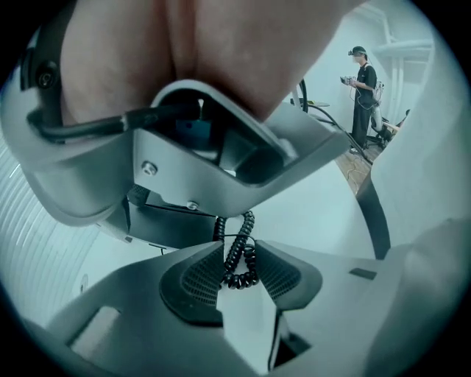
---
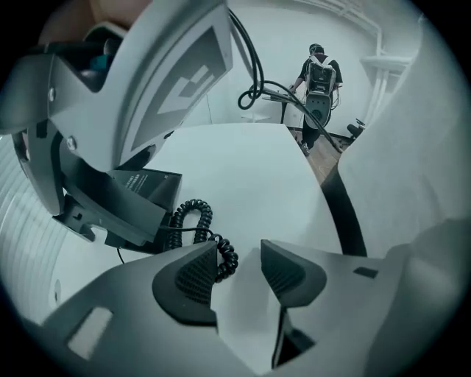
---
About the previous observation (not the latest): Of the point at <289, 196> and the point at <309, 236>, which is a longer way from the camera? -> The point at <289, 196>
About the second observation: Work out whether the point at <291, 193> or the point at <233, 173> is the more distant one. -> The point at <233, 173>
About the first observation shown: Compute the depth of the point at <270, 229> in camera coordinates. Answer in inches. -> About 6.4 inches
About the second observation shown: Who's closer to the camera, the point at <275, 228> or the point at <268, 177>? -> The point at <275, 228>
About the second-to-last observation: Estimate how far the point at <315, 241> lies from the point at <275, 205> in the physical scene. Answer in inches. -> About 3.5 inches
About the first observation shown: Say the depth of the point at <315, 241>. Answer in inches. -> About 5.6 inches
